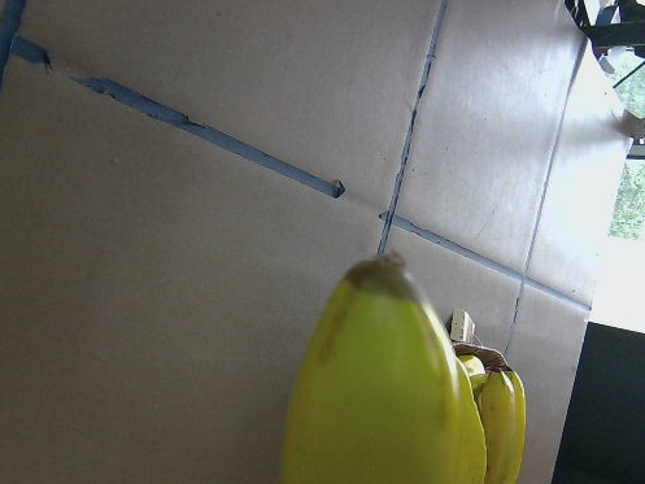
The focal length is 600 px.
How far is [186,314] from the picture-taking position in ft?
1.428

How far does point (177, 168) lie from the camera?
1.346ft

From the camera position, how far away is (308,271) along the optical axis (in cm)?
53.3

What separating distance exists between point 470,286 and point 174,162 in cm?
49.6

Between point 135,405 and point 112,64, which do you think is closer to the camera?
point 112,64

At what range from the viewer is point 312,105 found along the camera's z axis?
1.659 ft

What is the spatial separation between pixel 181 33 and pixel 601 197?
1.010 m

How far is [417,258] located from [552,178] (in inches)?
15.84

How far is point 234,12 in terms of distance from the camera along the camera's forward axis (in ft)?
1.408

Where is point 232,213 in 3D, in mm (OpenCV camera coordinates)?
(-68, -22, 456)

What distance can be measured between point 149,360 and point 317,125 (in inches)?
9.28

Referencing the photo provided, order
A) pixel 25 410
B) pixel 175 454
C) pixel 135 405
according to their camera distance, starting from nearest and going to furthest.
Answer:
pixel 25 410 → pixel 135 405 → pixel 175 454

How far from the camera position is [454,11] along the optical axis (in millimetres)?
658

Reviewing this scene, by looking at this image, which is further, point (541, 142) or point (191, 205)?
point (541, 142)

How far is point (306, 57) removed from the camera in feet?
1.613

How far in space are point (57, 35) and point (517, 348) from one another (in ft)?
2.683

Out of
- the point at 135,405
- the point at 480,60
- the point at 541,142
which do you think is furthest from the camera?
the point at 541,142

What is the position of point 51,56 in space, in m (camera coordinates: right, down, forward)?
(-0.151, -0.103, 0.334)

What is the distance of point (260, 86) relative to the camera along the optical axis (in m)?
0.458

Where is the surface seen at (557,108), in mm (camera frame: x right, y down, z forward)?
(361, -206, 935)

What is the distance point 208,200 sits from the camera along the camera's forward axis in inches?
17.14

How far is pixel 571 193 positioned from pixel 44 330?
0.918 meters

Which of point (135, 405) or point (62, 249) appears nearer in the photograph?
point (62, 249)
